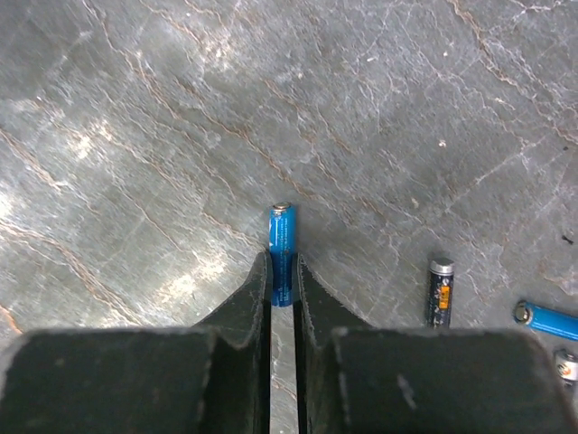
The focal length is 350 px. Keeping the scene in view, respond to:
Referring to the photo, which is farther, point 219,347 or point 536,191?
point 536,191

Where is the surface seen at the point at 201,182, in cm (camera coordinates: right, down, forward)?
(-3.5, -1.4, 14.4)

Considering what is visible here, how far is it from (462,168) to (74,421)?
0.501ft

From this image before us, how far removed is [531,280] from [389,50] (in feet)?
0.396

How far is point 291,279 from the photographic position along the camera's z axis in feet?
0.479

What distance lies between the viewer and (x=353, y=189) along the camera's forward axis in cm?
14.7

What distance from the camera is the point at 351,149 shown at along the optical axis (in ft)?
0.469

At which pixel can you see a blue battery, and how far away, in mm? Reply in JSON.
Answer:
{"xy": [282, 247], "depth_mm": 143}

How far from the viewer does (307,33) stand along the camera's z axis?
13.2cm

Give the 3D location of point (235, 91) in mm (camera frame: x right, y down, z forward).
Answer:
(-20, -48, 136)

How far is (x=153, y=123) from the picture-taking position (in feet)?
0.452

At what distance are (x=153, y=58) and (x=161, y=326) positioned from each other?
0.116 meters

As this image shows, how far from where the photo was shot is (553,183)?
14.9 cm

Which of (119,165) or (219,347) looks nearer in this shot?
(219,347)

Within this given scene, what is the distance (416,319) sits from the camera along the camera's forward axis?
163 millimetres

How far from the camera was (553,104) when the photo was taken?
0.462 ft

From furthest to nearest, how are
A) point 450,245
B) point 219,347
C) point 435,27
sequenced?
point 450,245 → point 435,27 → point 219,347
